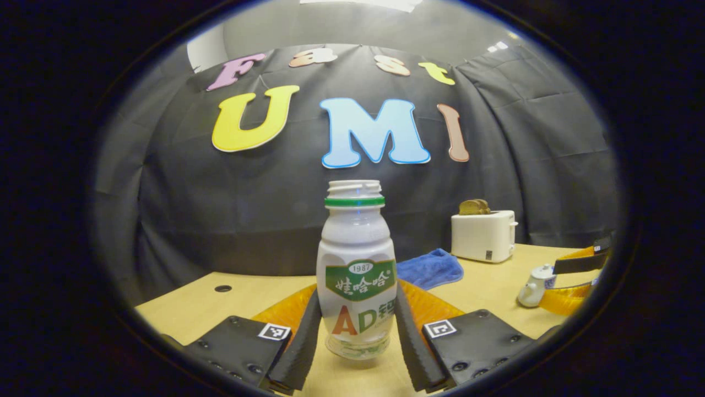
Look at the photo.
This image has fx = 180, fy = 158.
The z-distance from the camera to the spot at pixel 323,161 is 0.530 m.
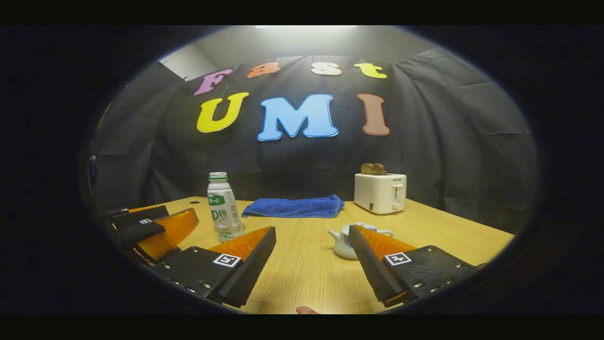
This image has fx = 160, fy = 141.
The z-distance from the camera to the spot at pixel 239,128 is 0.719 m.
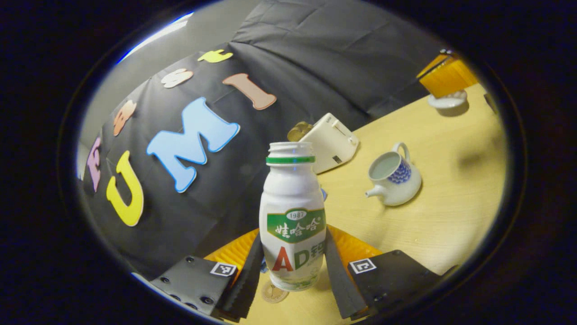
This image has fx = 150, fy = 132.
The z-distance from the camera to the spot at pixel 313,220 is 0.098 m.
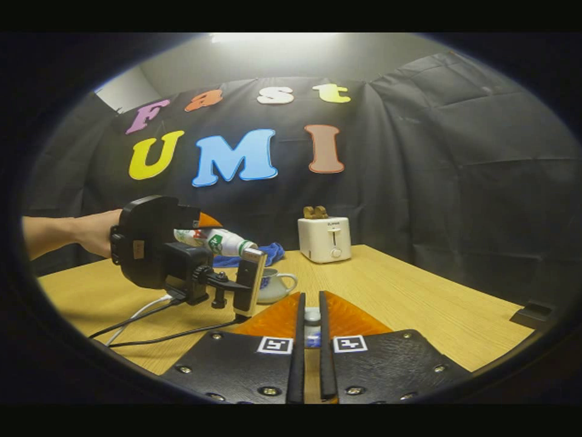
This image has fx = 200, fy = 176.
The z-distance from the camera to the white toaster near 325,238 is 0.547 m.
